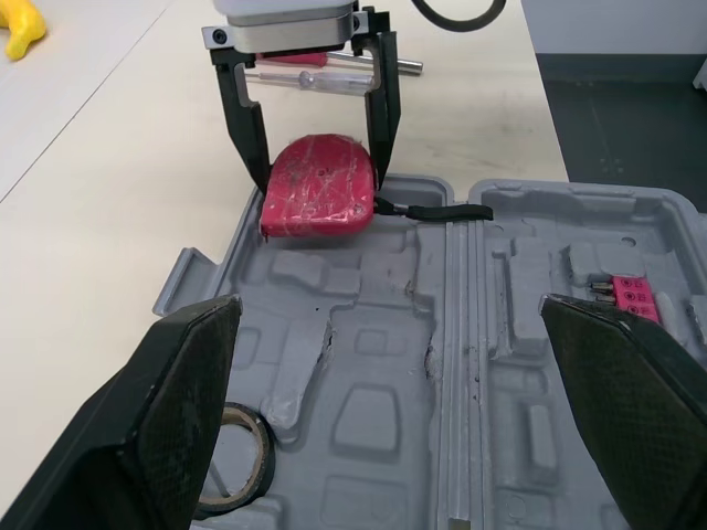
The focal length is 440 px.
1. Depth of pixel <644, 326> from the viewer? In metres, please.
0.072m
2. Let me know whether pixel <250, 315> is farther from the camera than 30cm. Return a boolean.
False
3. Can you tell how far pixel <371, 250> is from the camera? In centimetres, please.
24.4cm
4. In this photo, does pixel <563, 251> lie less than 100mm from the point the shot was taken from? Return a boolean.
False
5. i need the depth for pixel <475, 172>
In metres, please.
0.289m
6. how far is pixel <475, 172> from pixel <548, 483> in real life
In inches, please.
7.5in
